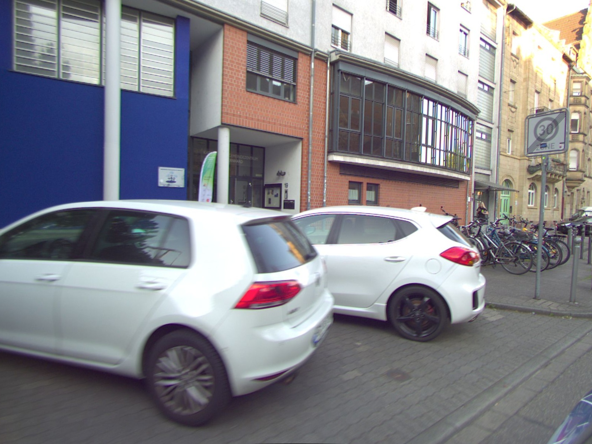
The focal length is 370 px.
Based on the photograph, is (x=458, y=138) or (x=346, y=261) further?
(x=458, y=138)

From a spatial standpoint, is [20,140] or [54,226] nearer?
[54,226]

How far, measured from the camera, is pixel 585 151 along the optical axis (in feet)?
120

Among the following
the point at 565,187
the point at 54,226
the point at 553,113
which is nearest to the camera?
the point at 54,226

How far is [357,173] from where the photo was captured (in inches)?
669

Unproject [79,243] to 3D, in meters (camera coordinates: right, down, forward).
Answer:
(-1.69, 0.16, 2.89)

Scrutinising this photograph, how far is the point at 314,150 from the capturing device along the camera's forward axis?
15184mm

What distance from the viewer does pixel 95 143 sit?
1095 centimetres

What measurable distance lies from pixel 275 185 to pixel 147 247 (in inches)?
540

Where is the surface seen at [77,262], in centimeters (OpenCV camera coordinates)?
(-165, 29, 280)

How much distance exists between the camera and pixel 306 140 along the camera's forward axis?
14910mm

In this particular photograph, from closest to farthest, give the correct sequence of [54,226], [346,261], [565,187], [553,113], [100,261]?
[100,261] → [54,226] → [346,261] → [553,113] → [565,187]

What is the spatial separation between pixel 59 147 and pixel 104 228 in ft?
31.2

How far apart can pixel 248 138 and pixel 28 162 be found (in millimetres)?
7627

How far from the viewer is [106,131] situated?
34.6 ft

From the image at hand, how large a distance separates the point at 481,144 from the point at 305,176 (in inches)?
648

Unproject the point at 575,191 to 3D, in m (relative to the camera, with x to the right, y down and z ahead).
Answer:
(28.95, -3.07, 37.88)

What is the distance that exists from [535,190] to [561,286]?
28716 millimetres

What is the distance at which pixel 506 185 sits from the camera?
2473 cm

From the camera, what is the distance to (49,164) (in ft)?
34.1

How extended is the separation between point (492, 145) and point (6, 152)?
2755 centimetres

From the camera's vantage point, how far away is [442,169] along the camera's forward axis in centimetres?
1973

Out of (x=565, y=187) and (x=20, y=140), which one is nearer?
(x=20, y=140)
